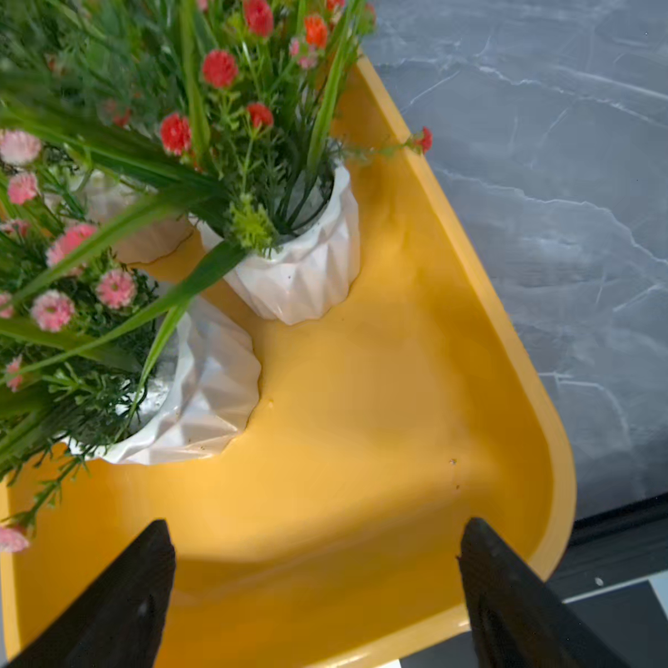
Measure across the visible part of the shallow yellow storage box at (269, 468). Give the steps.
True size ≈ 25.3 cm
Edge pixels: (3, 608), (518, 339)
Size in pixels = √((518 − 3)² + (608 − 339)²) = 581 px
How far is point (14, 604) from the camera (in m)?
0.17
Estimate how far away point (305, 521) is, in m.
0.22
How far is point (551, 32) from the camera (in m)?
0.28
